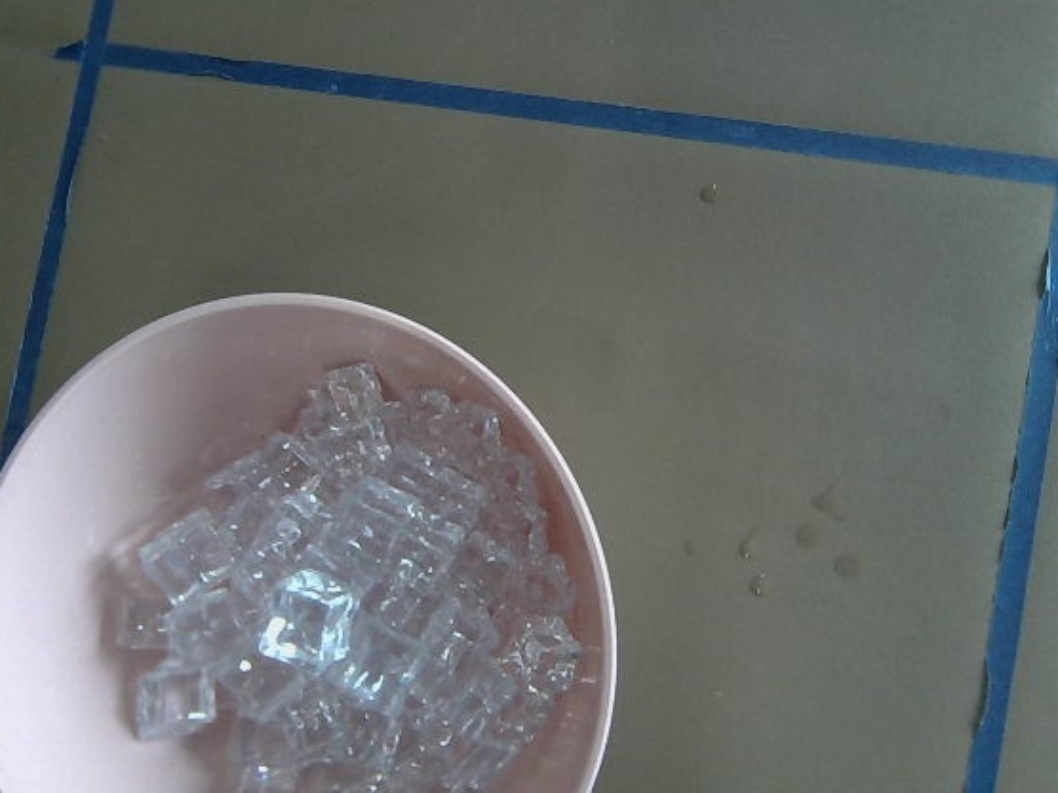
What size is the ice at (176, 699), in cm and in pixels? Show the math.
Actual size ~ 2.8 cm
Opposite edges: (136, 699), (214, 699)
Apparent size = 214 - 136 = 78 px
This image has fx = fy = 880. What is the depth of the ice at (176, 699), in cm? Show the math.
Distance = focal length * actual size / apparent size = 880 * 2.8 / 78 = 31.6 cm
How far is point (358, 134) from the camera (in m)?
0.365
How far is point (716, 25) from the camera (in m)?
0.346
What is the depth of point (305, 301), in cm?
26.1
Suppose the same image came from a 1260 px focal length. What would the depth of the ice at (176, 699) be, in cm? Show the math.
Distance = focal length * actual size / apparent size = 1260 * 2.8 / 78 = 45.2 cm
